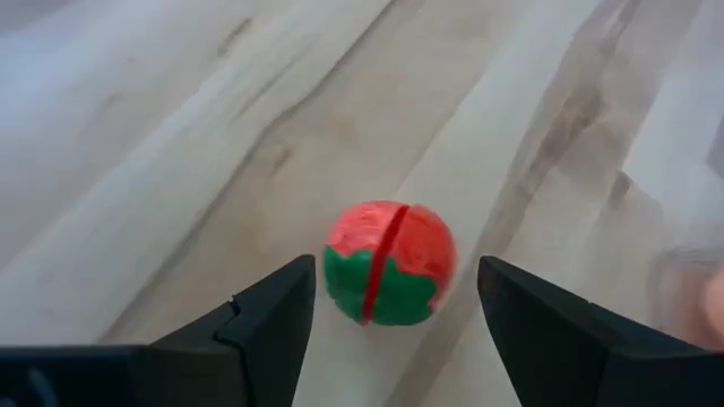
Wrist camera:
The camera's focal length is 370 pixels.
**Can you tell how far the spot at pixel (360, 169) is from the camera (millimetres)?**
It's about 154 mm away.

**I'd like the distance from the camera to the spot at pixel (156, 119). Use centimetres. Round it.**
Estimated at 14 cm.

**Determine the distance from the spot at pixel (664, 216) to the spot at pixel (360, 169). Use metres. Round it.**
~0.17 m

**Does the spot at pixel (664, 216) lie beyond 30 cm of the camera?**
No

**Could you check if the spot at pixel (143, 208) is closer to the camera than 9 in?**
Yes

